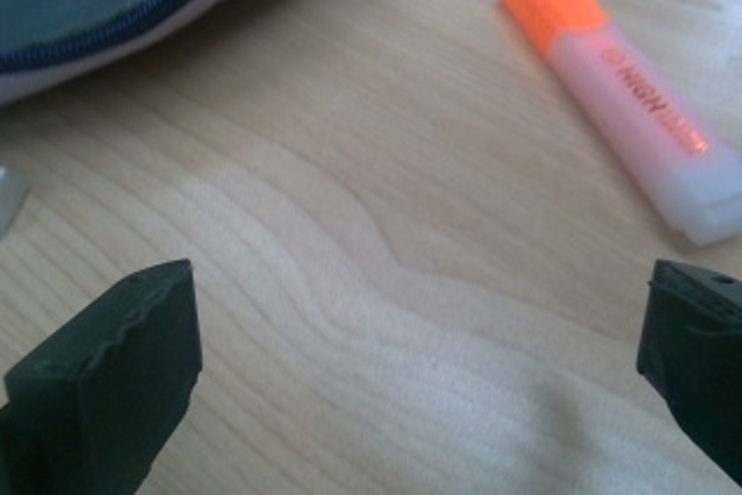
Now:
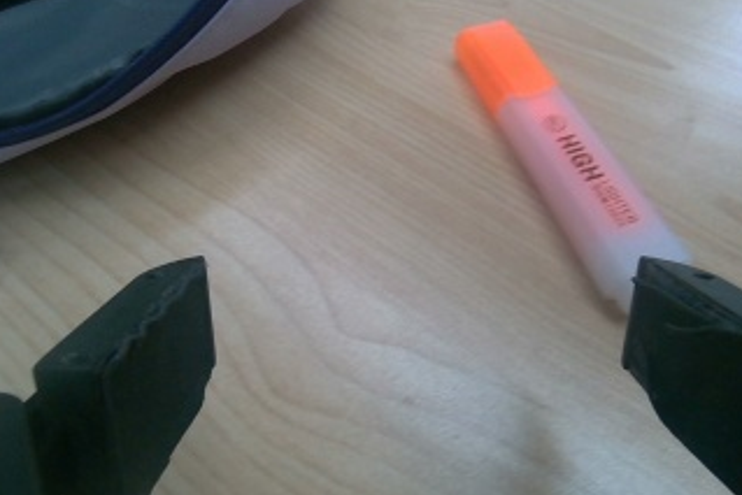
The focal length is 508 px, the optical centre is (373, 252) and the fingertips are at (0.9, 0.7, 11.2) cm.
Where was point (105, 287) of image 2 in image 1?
[147, 222]
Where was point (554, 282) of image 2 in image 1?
[618, 216]
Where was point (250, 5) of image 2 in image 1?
out of view
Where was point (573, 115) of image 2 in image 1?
[630, 48]
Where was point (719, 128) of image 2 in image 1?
out of view
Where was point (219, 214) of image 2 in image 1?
[263, 150]
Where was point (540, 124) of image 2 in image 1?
[598, 57]
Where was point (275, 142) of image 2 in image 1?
[318, 80]
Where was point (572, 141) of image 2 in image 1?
[632, 73]
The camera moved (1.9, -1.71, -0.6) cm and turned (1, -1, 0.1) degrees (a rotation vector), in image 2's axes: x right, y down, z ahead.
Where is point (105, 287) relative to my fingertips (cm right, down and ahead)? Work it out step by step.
Match in image 1: (147, 222)
Lens distortion: small
Without the rotation = (147, 222) rotated by (-1, 1, -0.1) degrees = (158, 231)
Parallax in y = 231 - 287 = -56 px
Pixels from centre = 231 - 252 = -21 px
Depth = (focal length * move down - pixels from centre * move ahead) / parallax = (508 * (-1.71) - (-21) * (-0.6)) / (-56) = (-868.68 - 12.6) / (-56) = -881.28 / (-56) = 15.7 cm
Right of the camera = (x - centre x) * depth / focal length = (105 - 373) * 15.7 / 508 = -8.3 cm
Down from the camera = (y - centre y) * depth / focal length = (287 - 252) * 15.7 / 508 = 1.1 cm
From the fingertips = (right, down, depth) - fingertips = (-8.3, 1.1, 15.7) - (0.9, 0.7, 11.2) = (-9.2, 0.4, 4.5) cm
Between the fingers? no
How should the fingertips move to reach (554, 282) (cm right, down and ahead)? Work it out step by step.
Match in image 1: (618, 216)
Lens distortion: small
Without the rotation = (618, 216) rotated by (-1, 1, -0.1) degrees = (629, 224)
Parallax in x = 629 - 554 = 75 px
Pixels from centre = 629 - 373 = 256 px
Depth = (focal length * move right - pixels from centre * move ahead) / parallax = (508 * 1.9 - 256 * (-0.6)) / 75 = (965.2 - (-153.6)) / 75 = 1118.8 / 75 = 14.9 cm
Right of the camera = (x - centre x) * depth / focal length = (554 - 373) * 14.9 / 508 = 5.3 cm
Down from the camera = (y - centre y) * depth / focal length = (282 - 252) * 14.9 / 508 = 0.9 cm
From the fingertips = (right, down, depth) - fingertips = (5.3, 0.9, 14.9) - (0.9, 0.7, 11.2) = (4.4, 0.2, 3.7) cm
Between the fingers? no
